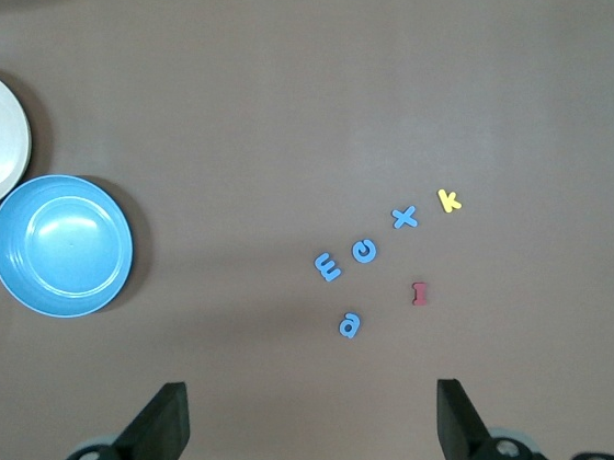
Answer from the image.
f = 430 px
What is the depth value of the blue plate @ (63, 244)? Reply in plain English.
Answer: Along the camera's viewing axis, the blue plate @ (63, 244) is 0.599 m out.
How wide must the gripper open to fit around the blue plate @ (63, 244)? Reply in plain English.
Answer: Measured across, the blue plate @ (63, 244) comes to 0.198 m.
